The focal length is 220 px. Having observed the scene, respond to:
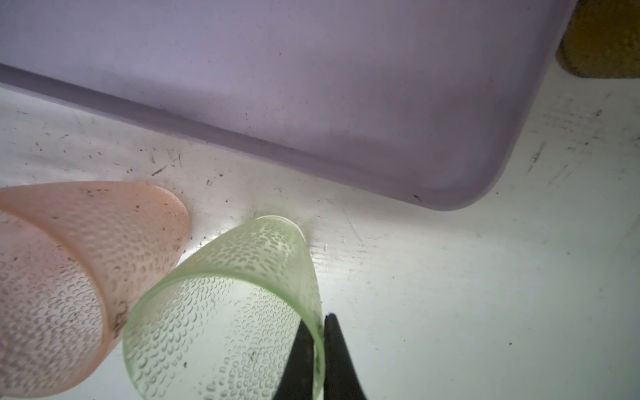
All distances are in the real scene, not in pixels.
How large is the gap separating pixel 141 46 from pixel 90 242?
100 millimetres

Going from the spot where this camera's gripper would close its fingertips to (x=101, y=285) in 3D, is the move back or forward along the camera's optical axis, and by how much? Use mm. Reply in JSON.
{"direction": "back", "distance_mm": 18}

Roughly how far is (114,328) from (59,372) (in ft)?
0.124

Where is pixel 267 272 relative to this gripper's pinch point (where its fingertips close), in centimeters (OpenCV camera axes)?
(-1.7, -2.6, -1.6)

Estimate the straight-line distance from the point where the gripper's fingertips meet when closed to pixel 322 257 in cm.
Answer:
6.5

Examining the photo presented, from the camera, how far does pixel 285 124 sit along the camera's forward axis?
132 mm

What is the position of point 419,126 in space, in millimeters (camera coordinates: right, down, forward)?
(60, -39, 136)

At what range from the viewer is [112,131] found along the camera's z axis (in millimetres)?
133

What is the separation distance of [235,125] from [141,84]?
0.054m

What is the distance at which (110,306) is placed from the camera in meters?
0.079

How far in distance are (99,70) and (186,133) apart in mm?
57

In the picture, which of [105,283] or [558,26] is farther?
[558,26]

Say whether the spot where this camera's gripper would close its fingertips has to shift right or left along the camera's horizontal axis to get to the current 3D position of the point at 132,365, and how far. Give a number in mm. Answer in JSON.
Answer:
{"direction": "left", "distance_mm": 67}

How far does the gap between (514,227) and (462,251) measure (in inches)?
1.52

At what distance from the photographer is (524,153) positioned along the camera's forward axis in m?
0.146

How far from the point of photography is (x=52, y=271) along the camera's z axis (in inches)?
4.57

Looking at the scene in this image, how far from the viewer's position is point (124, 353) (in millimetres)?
80

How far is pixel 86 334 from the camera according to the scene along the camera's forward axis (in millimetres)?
105

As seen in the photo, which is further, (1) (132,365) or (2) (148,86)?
(2) (148,86)

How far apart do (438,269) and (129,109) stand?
21.6cm

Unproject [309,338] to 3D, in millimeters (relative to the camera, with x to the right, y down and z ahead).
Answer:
(-4, 46, 78)

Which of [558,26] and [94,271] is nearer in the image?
[94,271]

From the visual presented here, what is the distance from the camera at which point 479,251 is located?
0.529ft

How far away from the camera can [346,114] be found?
13.2cm

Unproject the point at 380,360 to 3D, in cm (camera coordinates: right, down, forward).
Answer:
(5.0, 12.5, 18.3)
